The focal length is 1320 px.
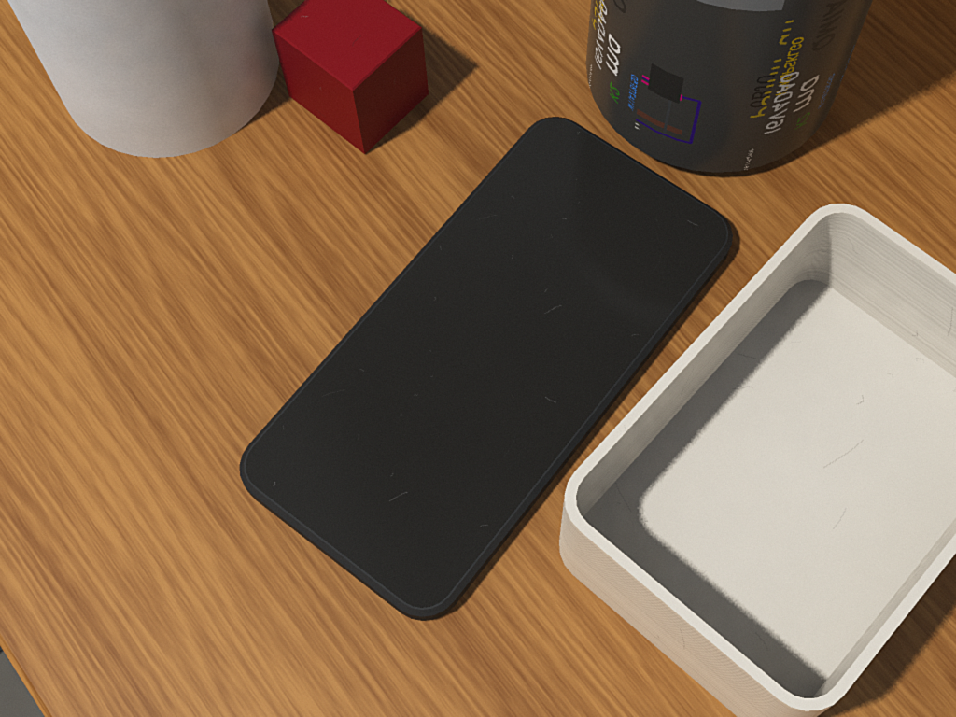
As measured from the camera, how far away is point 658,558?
1.151 ft

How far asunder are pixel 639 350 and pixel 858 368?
0.062 meters

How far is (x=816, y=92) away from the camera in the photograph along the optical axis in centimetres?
37.0

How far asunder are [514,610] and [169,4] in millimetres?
184

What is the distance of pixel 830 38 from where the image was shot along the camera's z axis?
34.6cm

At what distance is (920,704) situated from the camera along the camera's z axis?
0.337 meters

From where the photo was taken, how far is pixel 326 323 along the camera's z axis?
1.261 ft

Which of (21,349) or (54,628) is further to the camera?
(21,349)

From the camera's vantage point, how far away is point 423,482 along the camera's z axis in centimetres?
35.6

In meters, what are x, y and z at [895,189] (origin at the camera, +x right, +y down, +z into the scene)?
(0.126, -0.051, 0.397)

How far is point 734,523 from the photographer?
35.4 cm

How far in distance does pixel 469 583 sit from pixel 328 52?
0.156 m

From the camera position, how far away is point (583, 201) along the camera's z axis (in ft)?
1.276

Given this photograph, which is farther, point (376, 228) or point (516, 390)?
point (376, 228)

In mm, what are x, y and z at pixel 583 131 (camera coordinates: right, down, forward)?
(32, -69, 399)

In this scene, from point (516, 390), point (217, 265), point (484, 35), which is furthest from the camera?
point (484, 35)

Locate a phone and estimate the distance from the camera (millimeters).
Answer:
(485, 365), 369 millimeters

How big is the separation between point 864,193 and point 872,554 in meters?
0.112
